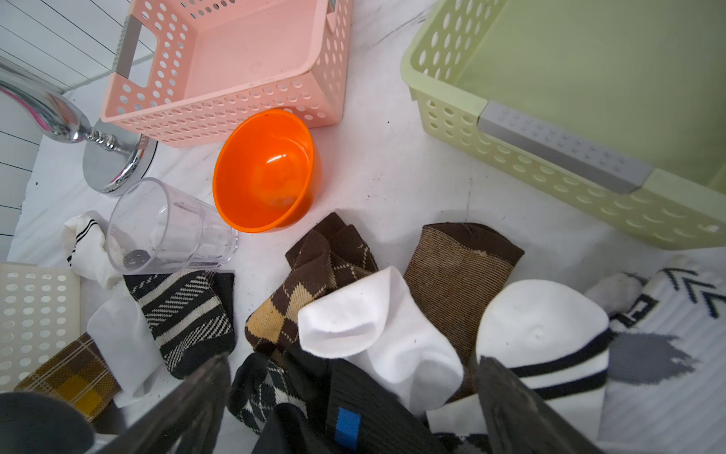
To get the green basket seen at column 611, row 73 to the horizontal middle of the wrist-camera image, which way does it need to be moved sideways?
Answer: left
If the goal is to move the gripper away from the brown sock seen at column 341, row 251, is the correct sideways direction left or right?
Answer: right
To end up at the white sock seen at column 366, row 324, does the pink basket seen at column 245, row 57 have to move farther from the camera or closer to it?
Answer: closer
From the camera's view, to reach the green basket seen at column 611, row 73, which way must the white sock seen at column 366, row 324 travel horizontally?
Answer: right
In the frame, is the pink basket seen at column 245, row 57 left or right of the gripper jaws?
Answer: left
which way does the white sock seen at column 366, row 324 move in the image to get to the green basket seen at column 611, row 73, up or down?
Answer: up
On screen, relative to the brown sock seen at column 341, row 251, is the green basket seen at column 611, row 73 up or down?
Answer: up
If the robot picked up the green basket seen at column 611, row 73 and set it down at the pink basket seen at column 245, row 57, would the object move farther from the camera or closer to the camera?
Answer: farther
